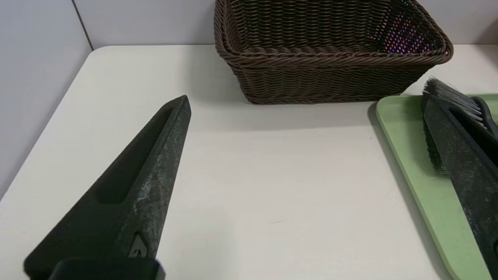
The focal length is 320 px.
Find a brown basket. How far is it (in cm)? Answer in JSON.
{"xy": [331, 37], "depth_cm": 54.1}
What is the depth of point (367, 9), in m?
0.52
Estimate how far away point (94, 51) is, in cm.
51.4
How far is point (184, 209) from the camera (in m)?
0.32
